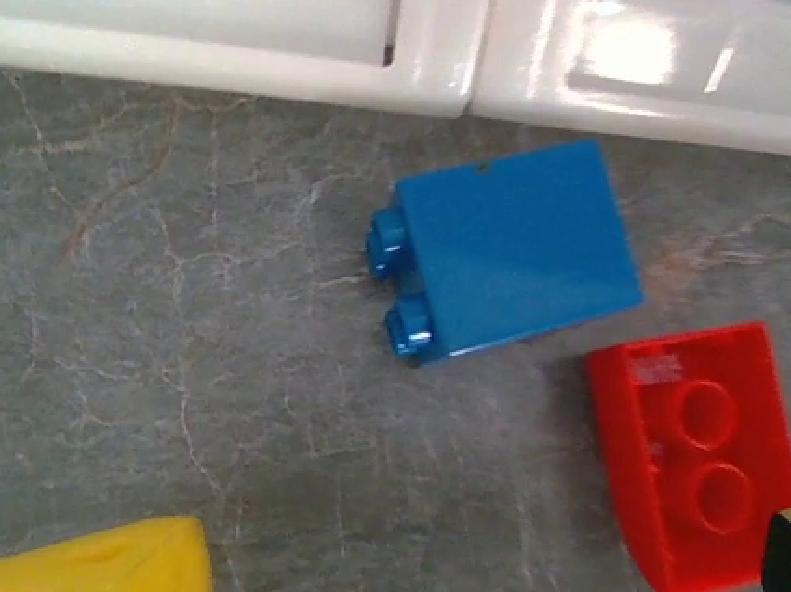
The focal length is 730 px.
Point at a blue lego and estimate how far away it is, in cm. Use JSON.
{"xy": [507, 250], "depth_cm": 12.8}
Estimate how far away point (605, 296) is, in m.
0.130
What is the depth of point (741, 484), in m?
0.140
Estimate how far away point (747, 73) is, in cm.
14.0
